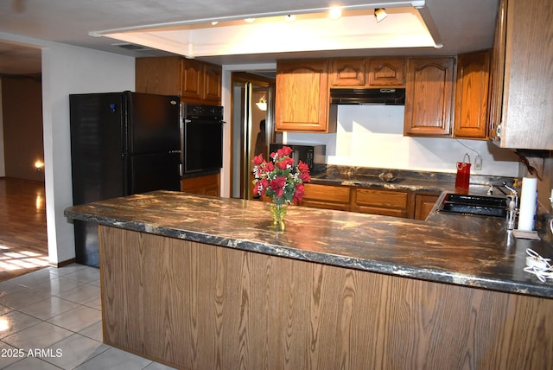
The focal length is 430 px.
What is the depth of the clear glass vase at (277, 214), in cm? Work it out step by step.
Edge pixels: (279, 203), (279, 230)
Actual size ≈ 15.2 cm
Size in the image = 230 − 203 = 27 px
Distance from the camera = focal length × actual size ÷ size in the image = 430 × 15.2 ÷ 27 = 242.1 cm
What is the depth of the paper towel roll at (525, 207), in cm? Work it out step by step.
Edge pixels: (531, 177), (525, 231)
Actual size ≈ 30.2 cm
Size in the image = √((531 − 525)² + (231 − 177)²) = 54 px
Distance from the camera = focal length × actual size ÷ size in the image = 430 × 30.2 ÷ 54 = 240.5 cm
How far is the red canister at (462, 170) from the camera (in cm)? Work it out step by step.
Edge pixels: (465, 153), (462, 193)
Actual size ≈ 40.9 cm
Size in the image = √((465 − 462)² + (193 − 153)²) = 40 px
Distance from the camera = focal length × actual size ÷ size in the image = 430 × 40.9 ÷ 40 = 439.7 cm
